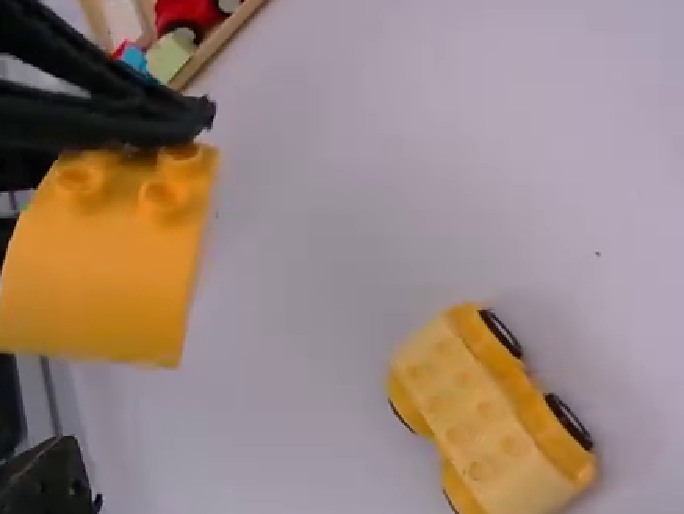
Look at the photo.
> In a camera frame with z pointing forward, is the z-offset from the block near column 104, row 254 to the car near column 517, row 458 positive or negative?
Positive.
> Suppose a radar at the camera lens pinged once. Would the echo off the car near column 517, row 458 arrive before the echo off the block near column 104, row 254?
No.
> Would a hand coming straight in from the left edge of the frame pass the block near column 104, row 254's horizontal position before reaching the car near column 517, row 458's?
Yes.
> If someone at the camera is told to take the rightmost of the two, which do they pick, the car near column 517, row 458 or the block near column 104, row 254?
The car.
